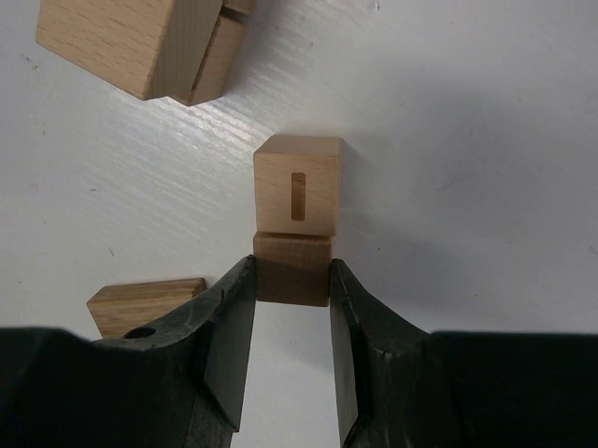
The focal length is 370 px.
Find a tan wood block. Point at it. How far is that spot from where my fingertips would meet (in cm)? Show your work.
Where the fingertips would meet: at (293, 267), depth ≈ 14.9 cm
Tan wood block: at (229, 32), depth ≈ 12.2 cm
Ahead = object depth - fingertip depth = 12.2 - 14.9 = -2.7 cm
Right of the fingertips ≈ -2.0 cm
Down from the fingertips ≈ -8.2 cm
Total distance = sqrt(ahead^2 + right^2 + down^2) = sqrt((-2.7)^2 + (-2.0)^2 + (-8.2)^2) = 8.9 cm
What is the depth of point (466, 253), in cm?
16.3
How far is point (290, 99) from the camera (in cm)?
14.5
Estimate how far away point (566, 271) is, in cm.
16.1
